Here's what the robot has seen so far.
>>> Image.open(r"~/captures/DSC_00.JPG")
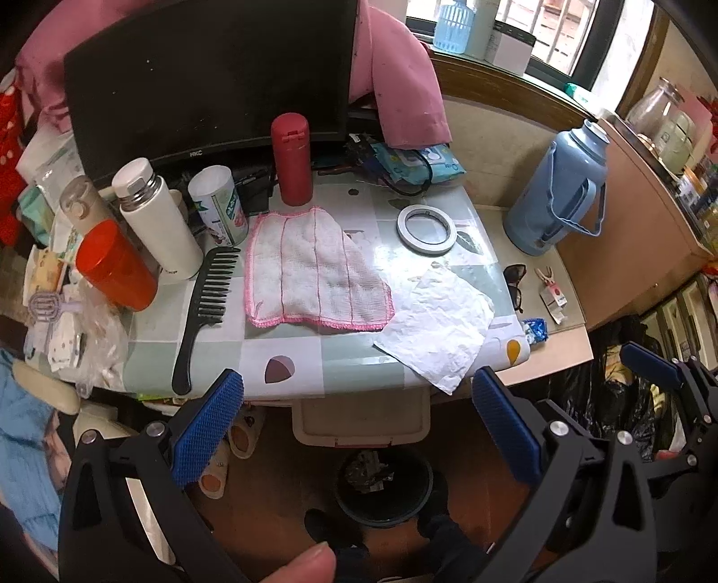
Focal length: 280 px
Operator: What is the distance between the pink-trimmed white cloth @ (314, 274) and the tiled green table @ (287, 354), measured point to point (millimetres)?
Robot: Around 119 mm.
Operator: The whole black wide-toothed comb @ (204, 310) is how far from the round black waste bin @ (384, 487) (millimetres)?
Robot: My estimate is 842 mm.
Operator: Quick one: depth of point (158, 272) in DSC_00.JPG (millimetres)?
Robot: The depth is 366 mm.
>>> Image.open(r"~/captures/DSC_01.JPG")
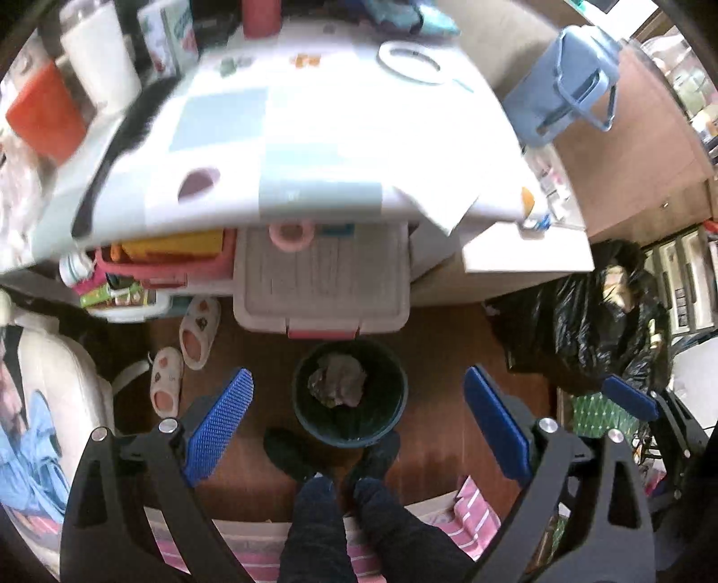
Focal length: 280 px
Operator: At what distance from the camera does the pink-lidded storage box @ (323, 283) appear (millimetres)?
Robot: It's about 394 mm away.
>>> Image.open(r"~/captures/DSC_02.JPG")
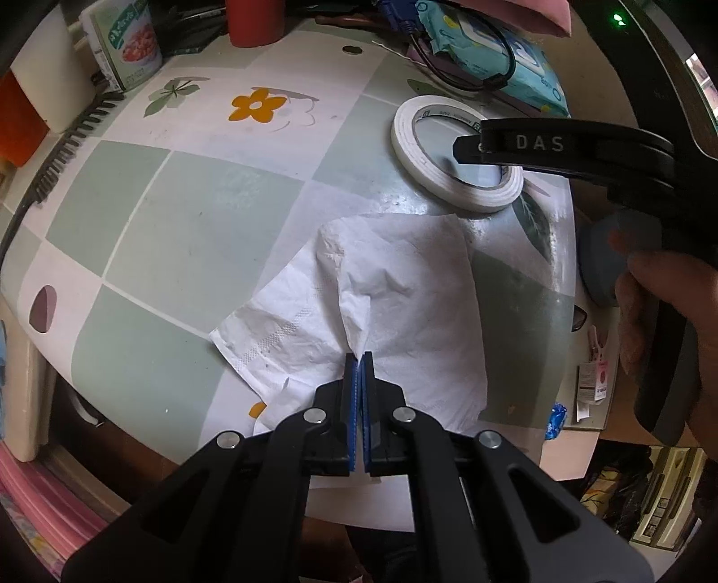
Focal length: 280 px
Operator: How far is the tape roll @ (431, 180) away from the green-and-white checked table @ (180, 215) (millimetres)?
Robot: It comes to 143 mm.
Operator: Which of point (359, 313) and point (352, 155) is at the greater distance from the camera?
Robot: Probably point (352, 155).
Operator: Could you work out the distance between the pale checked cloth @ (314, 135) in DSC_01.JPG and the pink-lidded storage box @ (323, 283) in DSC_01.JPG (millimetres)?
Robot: Around 219 mm, point to point.
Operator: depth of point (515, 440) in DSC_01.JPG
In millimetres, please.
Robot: It's 65 mm away.
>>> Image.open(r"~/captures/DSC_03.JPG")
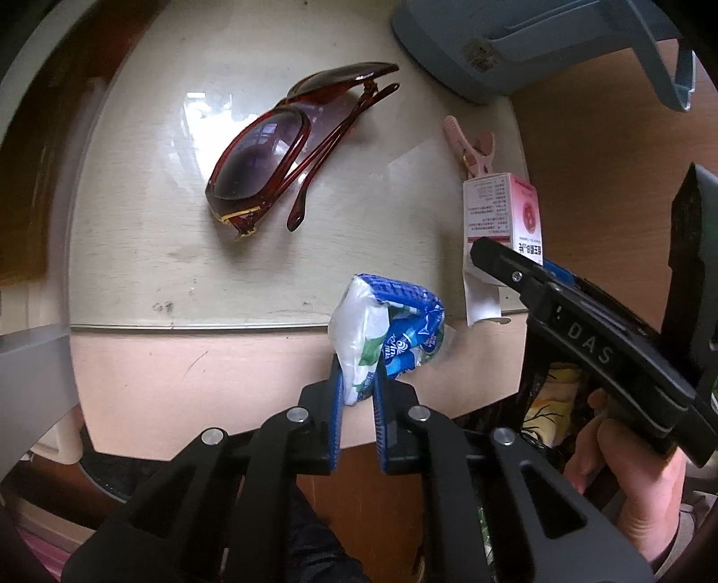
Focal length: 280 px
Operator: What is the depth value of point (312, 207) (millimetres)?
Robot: I'd estimate 158 mm.
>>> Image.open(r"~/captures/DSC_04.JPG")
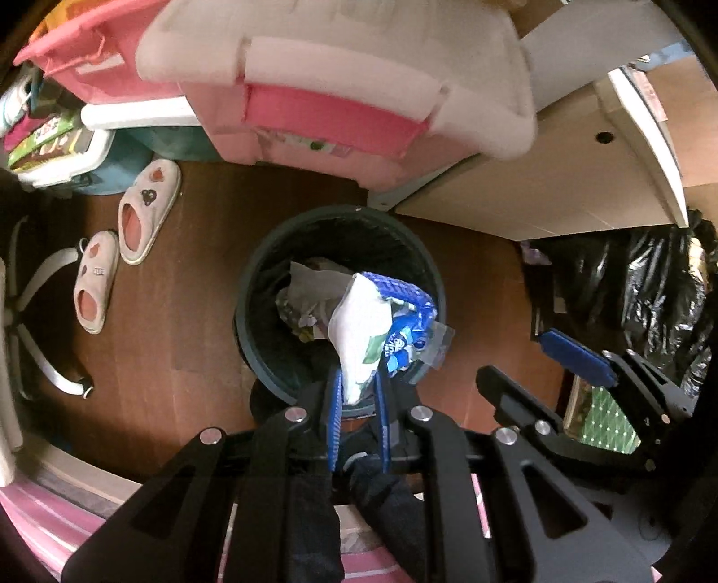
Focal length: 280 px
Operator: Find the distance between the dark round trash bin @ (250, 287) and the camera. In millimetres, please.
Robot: The camera is 301 mm from the dark round trash bin @ (250, 287).
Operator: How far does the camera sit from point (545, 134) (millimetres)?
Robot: Roughly 199 mm from the viewpoint.
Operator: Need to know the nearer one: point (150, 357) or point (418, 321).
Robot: The closer one is point (418, 321).
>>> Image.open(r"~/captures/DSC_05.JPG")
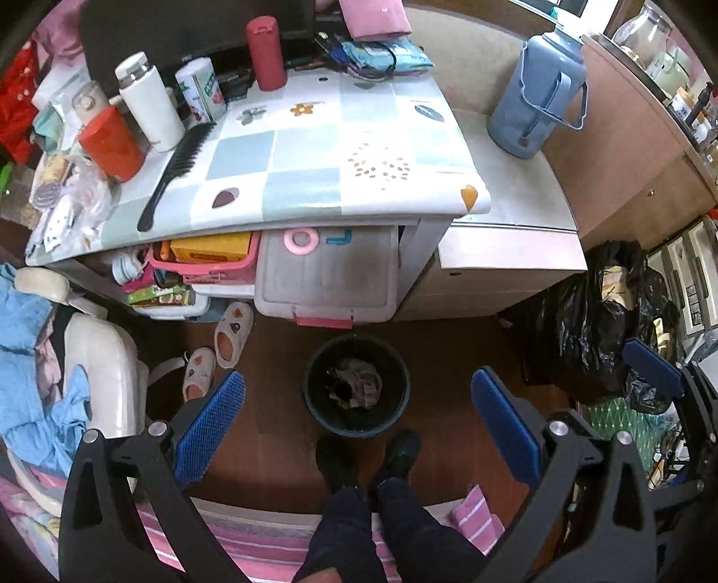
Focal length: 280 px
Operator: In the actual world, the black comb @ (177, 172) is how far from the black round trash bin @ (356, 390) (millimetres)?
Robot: Looks like 787 mm.
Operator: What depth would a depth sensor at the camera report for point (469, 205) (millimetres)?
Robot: Around 322 mm.
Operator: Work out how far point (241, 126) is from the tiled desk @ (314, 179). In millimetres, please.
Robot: They're about 196 mm apart.
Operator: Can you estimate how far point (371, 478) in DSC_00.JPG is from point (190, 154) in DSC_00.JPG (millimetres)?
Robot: My estimate is 1023 mm.
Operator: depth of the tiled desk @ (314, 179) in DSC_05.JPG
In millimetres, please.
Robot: The depth is 325 mm.
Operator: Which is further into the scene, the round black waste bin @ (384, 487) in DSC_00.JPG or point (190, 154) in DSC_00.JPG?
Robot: It would be the round black waste bin @ (384, 487) in DSC_00.JPG.
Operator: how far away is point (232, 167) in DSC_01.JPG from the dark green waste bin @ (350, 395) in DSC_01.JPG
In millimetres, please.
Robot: They're about 742 mm apart.
